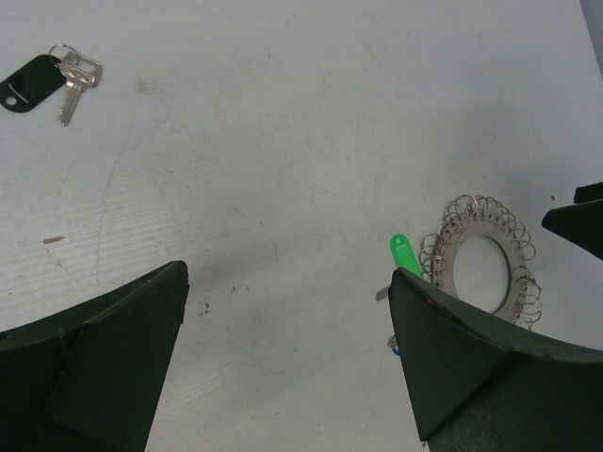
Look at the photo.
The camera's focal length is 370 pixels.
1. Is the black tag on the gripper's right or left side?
left
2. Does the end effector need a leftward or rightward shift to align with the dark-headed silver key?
left
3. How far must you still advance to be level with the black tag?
15.4 cm
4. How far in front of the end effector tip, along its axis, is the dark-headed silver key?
16.9 cm
